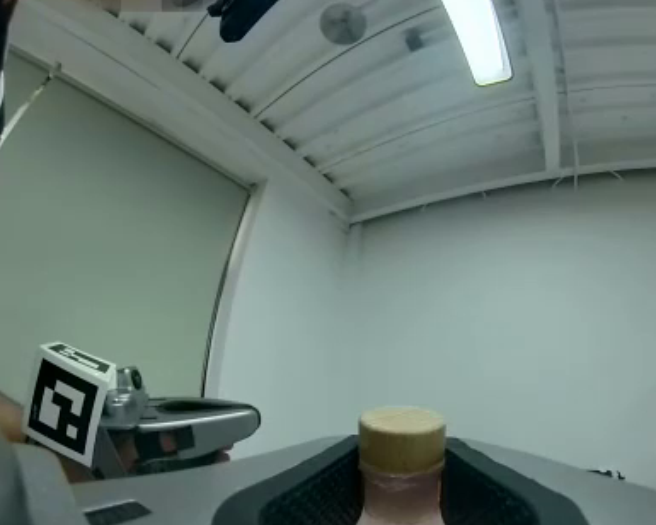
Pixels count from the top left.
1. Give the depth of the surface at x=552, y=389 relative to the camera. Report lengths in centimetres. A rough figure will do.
103 centimetres
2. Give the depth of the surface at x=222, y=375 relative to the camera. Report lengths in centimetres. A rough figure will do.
162 centimetres
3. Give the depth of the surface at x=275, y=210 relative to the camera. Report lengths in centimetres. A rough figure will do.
222 centimetres
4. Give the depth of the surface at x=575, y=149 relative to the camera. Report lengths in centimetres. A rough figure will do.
127 centimetres
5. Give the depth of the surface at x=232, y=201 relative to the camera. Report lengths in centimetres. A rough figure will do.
222 centimetres
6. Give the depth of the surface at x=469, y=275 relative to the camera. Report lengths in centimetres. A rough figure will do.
177 centimetres
